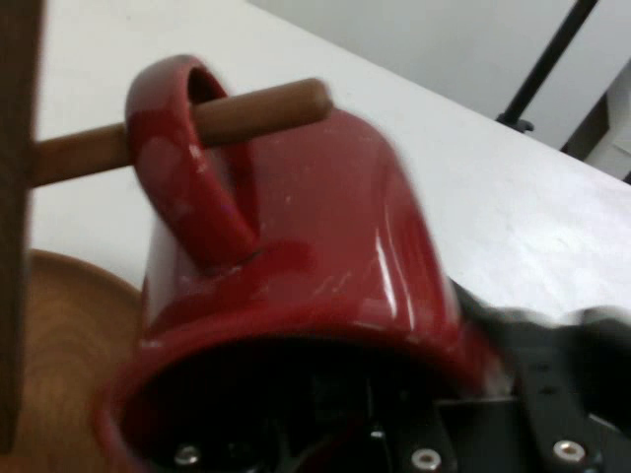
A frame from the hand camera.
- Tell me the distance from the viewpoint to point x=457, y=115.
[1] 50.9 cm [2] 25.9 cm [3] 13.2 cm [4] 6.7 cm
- [1]
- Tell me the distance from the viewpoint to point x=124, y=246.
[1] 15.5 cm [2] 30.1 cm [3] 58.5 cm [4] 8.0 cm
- [2]
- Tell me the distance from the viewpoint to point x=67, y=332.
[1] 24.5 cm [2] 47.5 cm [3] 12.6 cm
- [1]
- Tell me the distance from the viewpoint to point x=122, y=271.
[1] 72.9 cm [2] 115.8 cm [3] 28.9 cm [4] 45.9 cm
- [3]
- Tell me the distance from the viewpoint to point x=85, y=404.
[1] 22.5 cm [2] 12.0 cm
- [1]
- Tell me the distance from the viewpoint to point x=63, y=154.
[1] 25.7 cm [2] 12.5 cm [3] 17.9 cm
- [2]
